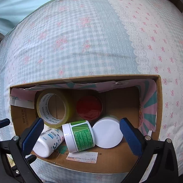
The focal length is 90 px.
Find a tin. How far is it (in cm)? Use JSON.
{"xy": [89, 107], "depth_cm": 17.8}
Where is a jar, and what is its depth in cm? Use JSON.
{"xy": [79, 135], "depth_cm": 15.4}
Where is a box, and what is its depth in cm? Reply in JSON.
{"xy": [110, 164], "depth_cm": 12.4}
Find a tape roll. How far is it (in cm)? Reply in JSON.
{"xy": [52, 108], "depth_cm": 24.7}
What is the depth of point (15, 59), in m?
0.327
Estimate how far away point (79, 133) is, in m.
0.156
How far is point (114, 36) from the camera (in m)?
0.190
